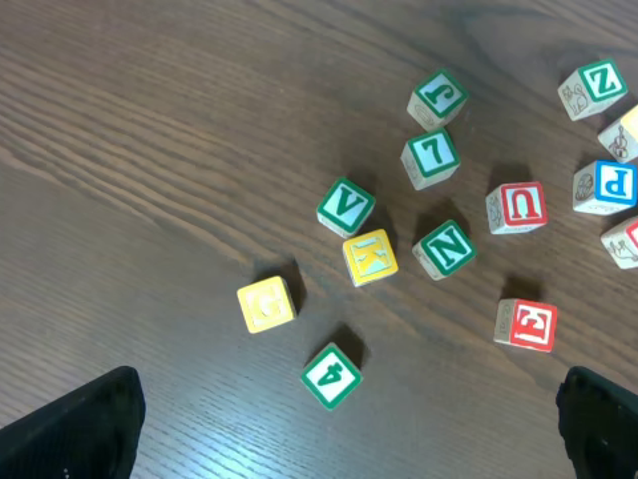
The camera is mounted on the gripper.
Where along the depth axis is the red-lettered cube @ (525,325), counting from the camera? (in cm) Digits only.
28.3

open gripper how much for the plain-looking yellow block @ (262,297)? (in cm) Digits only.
3.2

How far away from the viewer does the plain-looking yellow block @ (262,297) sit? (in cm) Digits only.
28.2

